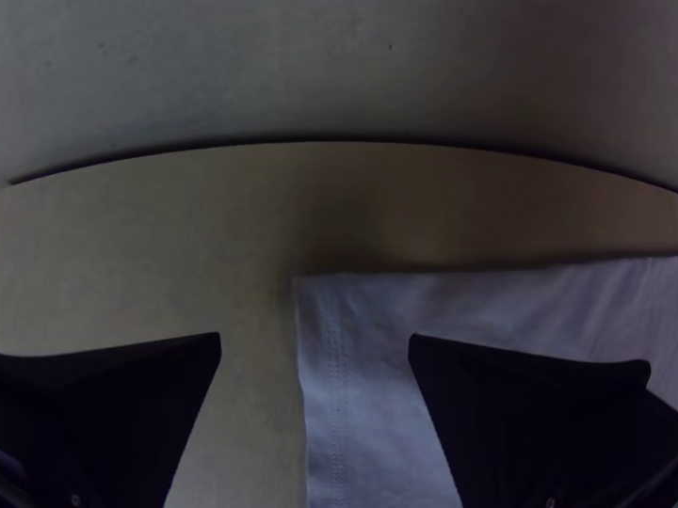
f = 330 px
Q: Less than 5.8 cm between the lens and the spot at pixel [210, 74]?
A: No
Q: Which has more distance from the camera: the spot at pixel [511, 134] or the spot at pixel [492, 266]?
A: The spot at pixel [511, 134].
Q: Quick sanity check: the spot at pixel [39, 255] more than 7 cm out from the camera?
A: Yes
